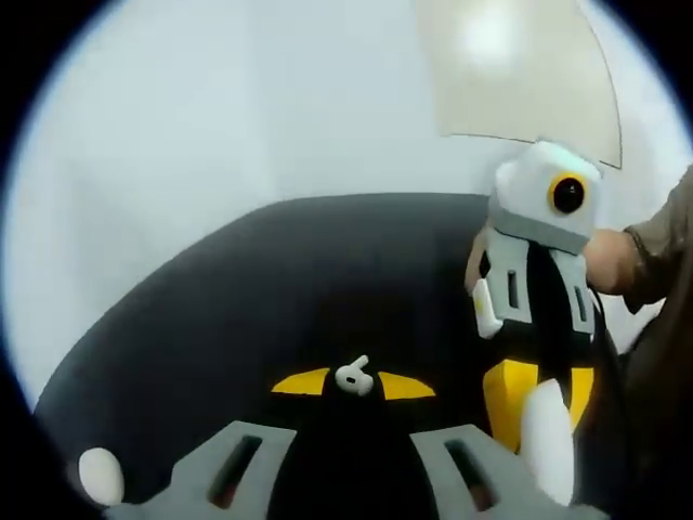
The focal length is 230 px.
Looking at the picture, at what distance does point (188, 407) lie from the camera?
0.106m

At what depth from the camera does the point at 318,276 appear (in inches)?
9.52

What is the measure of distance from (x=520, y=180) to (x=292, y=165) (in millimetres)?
631

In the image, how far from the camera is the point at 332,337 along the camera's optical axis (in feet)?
0.532

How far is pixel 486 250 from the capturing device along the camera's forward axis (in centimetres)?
12.6

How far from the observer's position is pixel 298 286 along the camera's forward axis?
22.9 cm

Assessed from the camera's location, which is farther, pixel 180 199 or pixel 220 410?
pixel 180 199

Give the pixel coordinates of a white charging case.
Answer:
(548, 439)

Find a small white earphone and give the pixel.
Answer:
(355,375)

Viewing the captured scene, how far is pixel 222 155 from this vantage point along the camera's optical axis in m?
0.485

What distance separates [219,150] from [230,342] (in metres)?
0.545

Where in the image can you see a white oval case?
(100, 475)

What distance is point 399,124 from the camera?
0.465 metres

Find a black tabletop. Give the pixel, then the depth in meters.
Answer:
[282, 291], 0.224 meters

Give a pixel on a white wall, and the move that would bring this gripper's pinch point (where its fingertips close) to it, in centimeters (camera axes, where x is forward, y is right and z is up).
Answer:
[217, 119], offset (30.6, -36.6, 44.0)

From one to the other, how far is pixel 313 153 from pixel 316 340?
560 mm

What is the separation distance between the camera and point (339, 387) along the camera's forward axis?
0.109 metres

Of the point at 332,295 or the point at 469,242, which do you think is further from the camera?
the point at 469,242

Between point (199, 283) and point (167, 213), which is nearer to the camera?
point (199, 283)

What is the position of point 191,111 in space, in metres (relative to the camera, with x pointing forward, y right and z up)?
(0.348, -0.402, 0.379)

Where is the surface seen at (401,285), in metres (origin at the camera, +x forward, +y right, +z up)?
(0.209, 0.041, -0.017)

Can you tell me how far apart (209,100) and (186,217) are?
319 mm
